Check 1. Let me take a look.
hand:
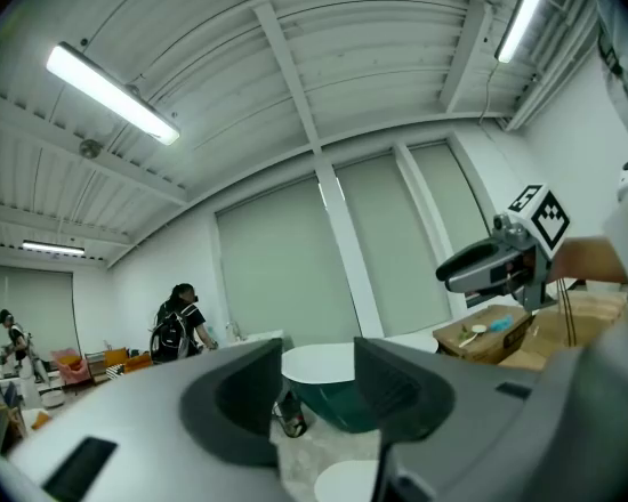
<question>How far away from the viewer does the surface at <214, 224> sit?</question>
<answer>about 239 cm</answer>
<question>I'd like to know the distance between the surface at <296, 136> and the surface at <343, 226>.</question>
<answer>about 124 cm</answer>
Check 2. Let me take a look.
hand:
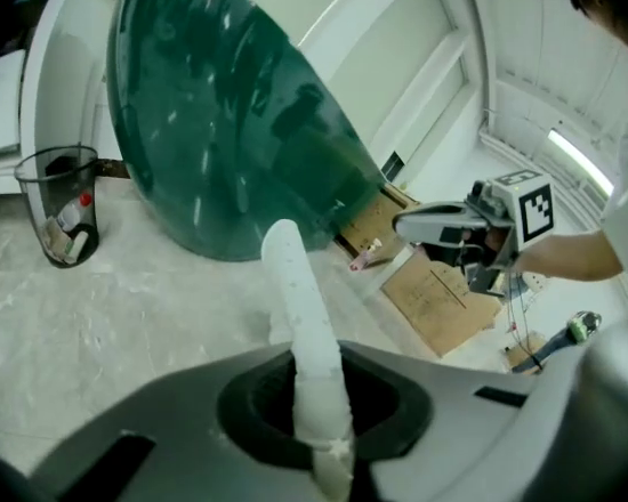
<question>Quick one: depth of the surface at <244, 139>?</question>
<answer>about 29 cm</answer>
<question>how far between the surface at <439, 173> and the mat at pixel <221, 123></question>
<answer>about 274 cm</answer>
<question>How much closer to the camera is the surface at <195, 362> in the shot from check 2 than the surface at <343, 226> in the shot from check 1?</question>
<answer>159 cm</answer>
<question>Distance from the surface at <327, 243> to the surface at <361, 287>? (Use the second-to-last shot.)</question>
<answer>about 65 cm</answer>
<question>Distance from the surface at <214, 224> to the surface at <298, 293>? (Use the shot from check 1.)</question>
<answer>about 165 cm</answer>
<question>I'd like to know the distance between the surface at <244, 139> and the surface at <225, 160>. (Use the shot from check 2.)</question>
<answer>about 6 cm</answer>
